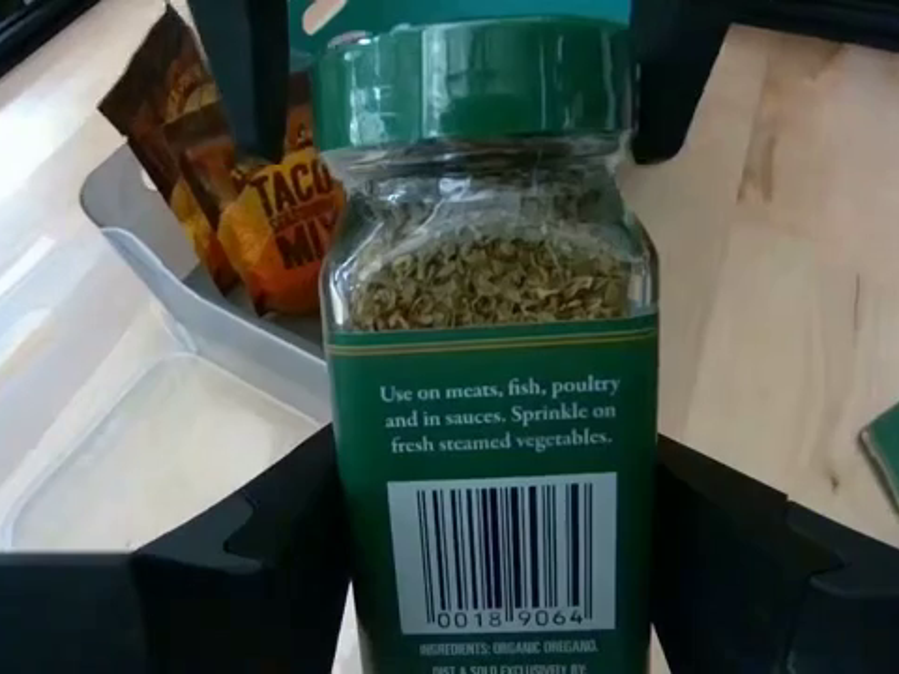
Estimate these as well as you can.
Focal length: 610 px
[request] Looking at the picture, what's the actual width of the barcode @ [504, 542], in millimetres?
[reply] About 29 mm
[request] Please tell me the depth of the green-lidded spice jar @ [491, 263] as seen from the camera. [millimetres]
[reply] About 74 mm
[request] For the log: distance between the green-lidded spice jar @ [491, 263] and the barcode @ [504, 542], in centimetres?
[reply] About 3.7 cm
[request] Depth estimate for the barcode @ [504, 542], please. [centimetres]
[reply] About 8.0 cm
